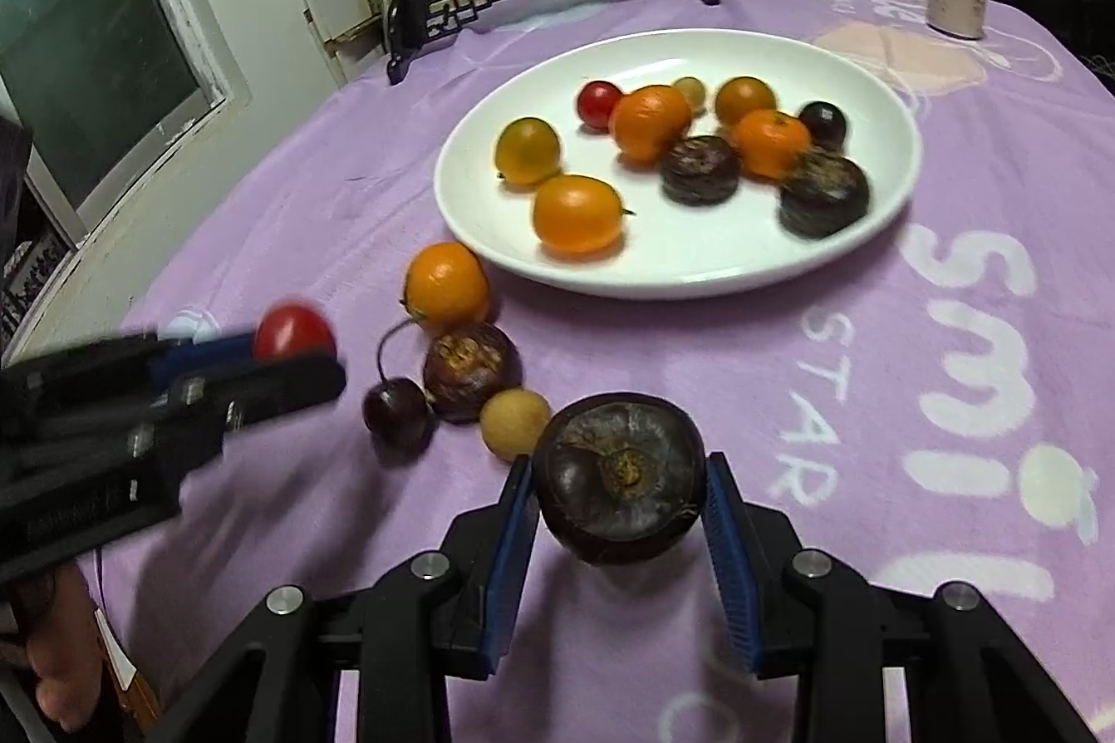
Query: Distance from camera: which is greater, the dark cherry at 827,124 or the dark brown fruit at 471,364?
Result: the dark cherry
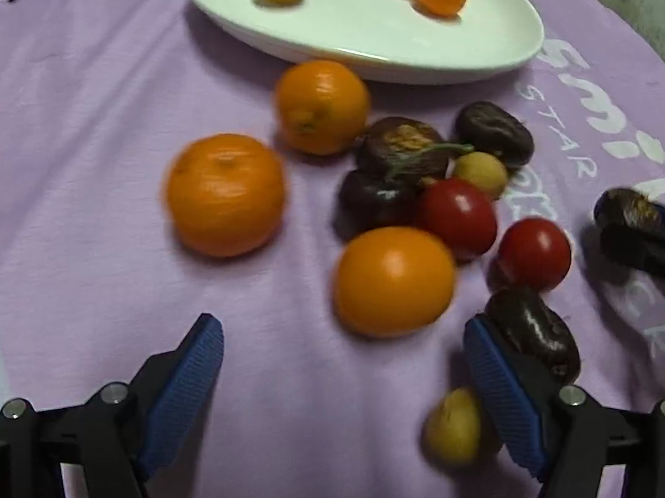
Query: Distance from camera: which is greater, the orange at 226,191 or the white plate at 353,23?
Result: the white plate
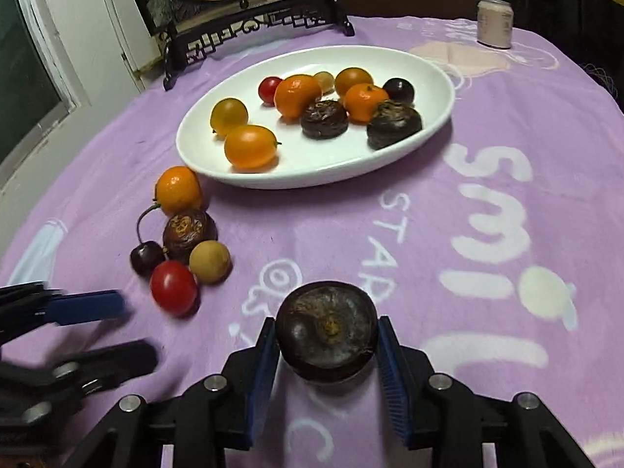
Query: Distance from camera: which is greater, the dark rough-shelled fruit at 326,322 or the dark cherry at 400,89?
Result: the dark cherry
